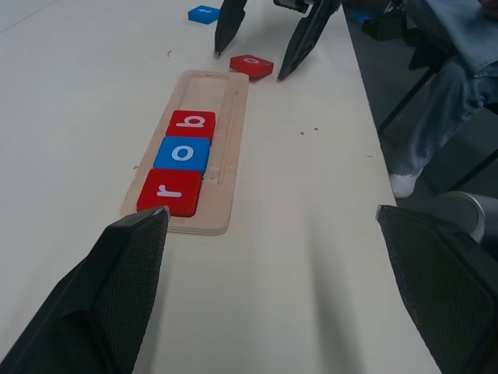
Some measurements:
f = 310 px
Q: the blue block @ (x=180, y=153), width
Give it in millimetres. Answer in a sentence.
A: Measured across, the blue block @ (x=180, y=153) comes to 35 millimetres.
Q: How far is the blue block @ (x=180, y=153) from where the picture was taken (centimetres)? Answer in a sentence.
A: The blue block @ (x=180, y=153) appears at a camera distance of 22.2 centimetres.
